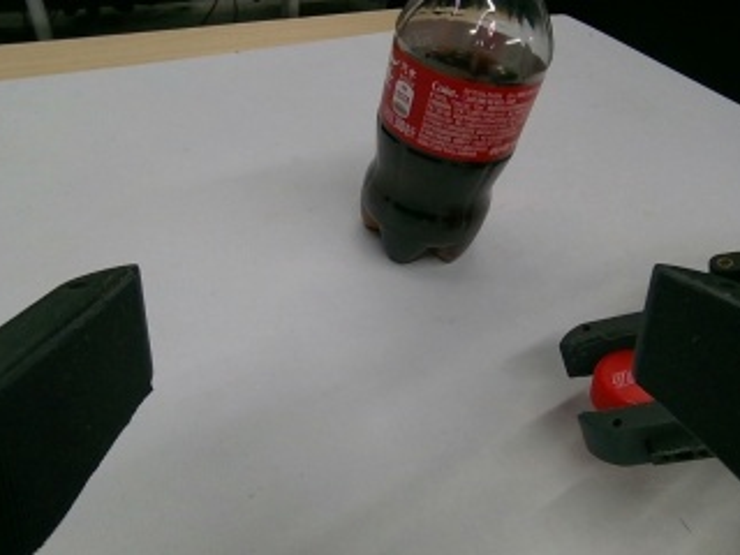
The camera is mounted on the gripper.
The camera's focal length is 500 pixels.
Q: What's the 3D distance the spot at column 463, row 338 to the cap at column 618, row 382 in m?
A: 0.066 m
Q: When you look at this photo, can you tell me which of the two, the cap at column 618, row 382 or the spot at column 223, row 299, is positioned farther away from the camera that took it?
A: the spot at column 223, row 299
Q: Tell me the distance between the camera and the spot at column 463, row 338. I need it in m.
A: 0.226 m
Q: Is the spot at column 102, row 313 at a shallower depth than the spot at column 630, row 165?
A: yes
